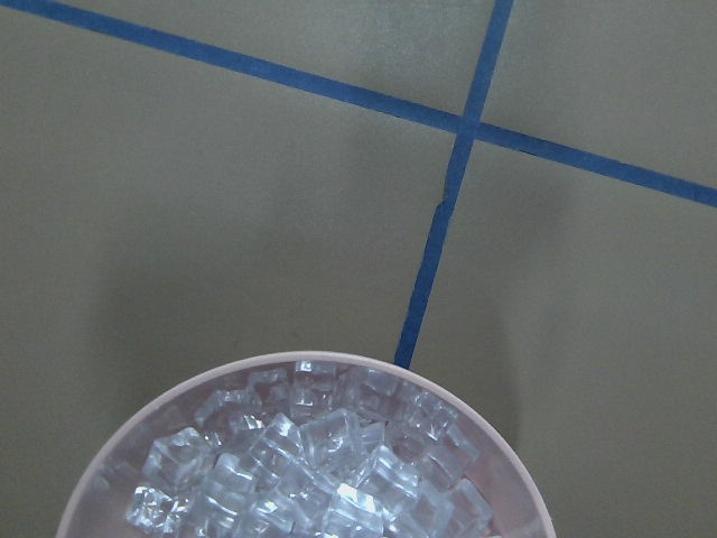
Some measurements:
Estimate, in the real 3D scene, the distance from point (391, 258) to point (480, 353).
about 7 cm
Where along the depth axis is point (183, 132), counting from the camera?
about 29 cm
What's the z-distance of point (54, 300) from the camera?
about 29 cm
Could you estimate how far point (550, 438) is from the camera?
about 30 cm
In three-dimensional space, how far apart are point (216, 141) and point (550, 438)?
about 25 cm
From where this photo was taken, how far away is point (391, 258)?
about 29 cm
